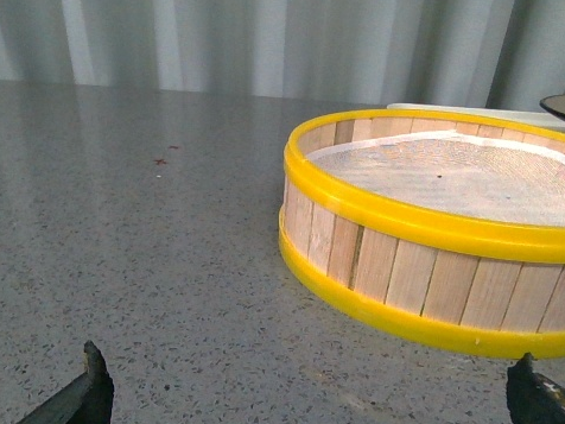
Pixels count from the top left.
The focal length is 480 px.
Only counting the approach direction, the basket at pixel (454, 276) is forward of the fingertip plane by 11 cm.
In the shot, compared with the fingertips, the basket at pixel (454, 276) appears higher.
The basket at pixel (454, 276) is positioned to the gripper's right.
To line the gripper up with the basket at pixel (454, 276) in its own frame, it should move 8 cm right and 3 cm down.
